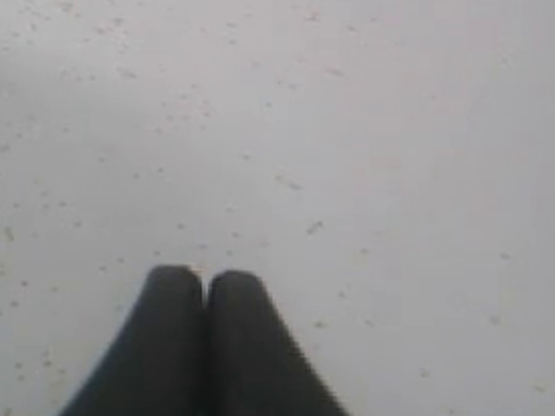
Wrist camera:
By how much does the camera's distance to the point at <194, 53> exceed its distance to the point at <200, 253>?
roughly 3.3 inches

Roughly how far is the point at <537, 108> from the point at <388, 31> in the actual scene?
roughly 3.0 inches

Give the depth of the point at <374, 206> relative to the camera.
roughly 14.8 inches

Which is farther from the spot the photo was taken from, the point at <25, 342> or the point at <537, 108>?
the point at <537, 108>

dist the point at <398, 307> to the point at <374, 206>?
roughly 1.8 inches

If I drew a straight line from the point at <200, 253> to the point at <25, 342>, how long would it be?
roughly 2.7 inches

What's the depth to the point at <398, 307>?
roughly 13.4 inches

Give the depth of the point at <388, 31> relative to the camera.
roughly 18.0 inches

